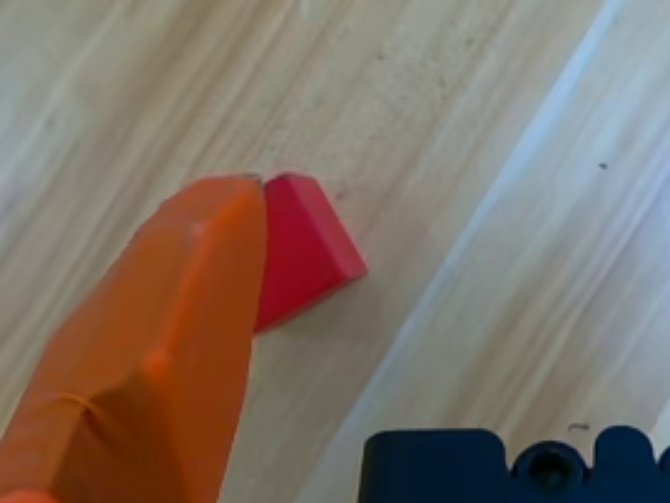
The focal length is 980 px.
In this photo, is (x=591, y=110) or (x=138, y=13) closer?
(x=591, y=110)

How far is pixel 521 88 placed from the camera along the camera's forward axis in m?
0.34

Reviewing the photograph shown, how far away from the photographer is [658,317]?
33.2cm

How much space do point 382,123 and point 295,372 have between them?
94 millimetres

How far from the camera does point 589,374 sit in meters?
0.34

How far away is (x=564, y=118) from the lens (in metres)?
0.34

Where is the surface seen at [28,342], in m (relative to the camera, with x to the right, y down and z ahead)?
(-0.109, 0.032, 0.383)

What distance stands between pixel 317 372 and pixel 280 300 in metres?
0.05

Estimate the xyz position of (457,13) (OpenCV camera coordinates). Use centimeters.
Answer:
(4.4, -8.6, 34.8)

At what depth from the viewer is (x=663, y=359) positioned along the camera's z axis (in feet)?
1.09

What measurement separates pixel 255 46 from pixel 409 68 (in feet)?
0.19

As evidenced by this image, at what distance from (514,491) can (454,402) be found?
27.5cm

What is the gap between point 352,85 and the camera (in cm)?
35.6

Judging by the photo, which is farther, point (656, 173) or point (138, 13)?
point (138, 13)

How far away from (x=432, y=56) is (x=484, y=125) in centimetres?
3.2

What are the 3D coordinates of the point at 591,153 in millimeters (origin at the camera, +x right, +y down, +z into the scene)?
(90, -34, 337)

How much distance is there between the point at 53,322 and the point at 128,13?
0.383ft

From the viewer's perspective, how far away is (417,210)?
351 mm

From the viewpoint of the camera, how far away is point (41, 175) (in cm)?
38.3

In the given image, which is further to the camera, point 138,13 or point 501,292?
point 138,13

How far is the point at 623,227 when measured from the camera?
13.18 inches
